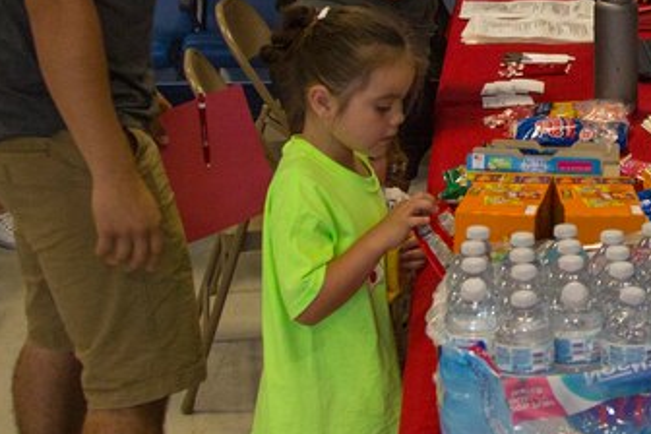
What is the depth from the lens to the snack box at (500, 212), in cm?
232.0
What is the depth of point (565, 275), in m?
1.946
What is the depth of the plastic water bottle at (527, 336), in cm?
177.0
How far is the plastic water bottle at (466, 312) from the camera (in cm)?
183.9
